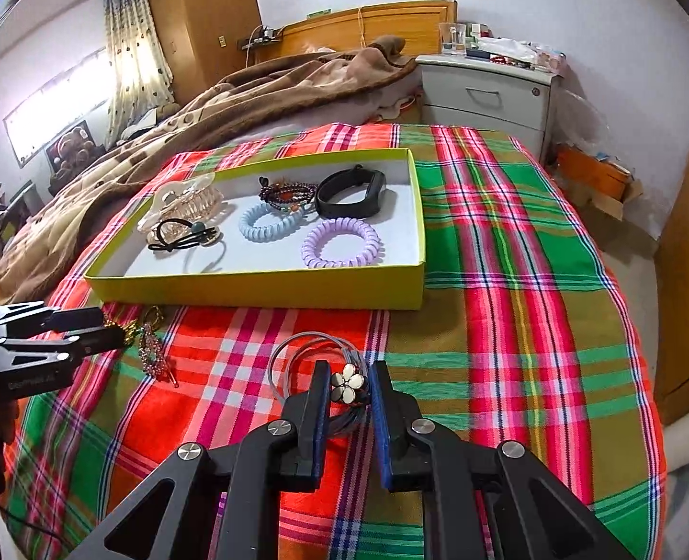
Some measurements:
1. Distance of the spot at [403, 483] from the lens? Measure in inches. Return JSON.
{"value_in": 2.4}
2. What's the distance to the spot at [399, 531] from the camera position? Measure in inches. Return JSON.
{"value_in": 3.3}
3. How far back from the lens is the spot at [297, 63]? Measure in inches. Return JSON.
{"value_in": 44.7}
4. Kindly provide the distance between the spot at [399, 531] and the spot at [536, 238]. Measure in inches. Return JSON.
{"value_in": 8.1}
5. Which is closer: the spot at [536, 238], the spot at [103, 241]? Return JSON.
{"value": "spot at [536, 238]"}
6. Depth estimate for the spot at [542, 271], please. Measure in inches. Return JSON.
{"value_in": 6.4}
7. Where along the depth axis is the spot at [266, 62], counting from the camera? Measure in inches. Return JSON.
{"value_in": 45.0}
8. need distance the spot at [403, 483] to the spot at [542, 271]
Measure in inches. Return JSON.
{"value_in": 6.5}
